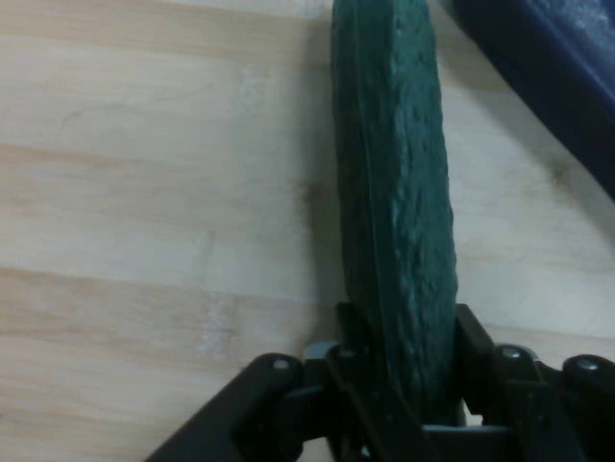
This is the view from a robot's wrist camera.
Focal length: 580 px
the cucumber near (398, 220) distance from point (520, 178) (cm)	9.3
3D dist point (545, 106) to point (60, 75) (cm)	18.5
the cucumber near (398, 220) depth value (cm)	15.5
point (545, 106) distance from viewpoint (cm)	21.7
